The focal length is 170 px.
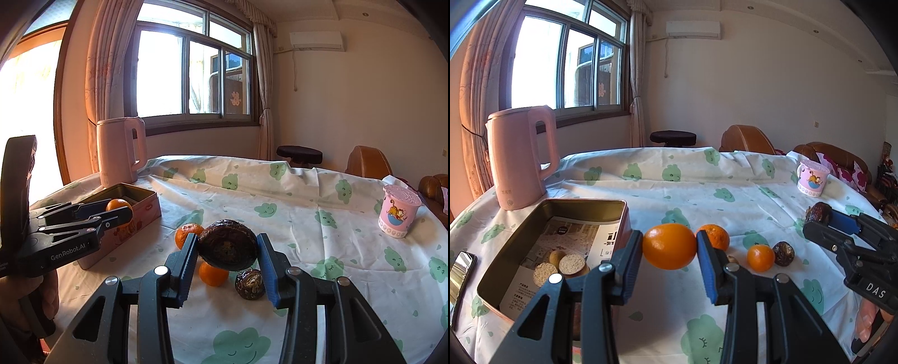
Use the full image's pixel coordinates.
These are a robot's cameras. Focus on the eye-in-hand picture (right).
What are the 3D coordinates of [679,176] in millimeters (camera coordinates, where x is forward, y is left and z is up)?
(405, -25, 36)

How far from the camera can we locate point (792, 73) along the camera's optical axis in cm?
159.5

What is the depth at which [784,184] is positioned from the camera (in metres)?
0.414

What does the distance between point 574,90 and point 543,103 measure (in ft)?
1.356

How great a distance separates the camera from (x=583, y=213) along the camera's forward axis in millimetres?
244

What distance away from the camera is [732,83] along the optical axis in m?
1.955

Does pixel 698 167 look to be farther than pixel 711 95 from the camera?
No

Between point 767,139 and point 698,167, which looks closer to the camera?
point 698,167

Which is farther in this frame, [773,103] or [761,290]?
[773,103]

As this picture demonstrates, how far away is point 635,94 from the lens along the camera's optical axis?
2022 millimetres

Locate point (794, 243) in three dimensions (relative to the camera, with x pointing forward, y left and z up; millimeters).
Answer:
(213, -202, -83)

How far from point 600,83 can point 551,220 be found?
6.392ft

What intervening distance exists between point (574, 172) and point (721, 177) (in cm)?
36.4

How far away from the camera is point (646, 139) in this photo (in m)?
2.443

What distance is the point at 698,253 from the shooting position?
0.105 metres

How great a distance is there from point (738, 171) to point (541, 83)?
4.799ft

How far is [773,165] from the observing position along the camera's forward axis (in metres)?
0.435
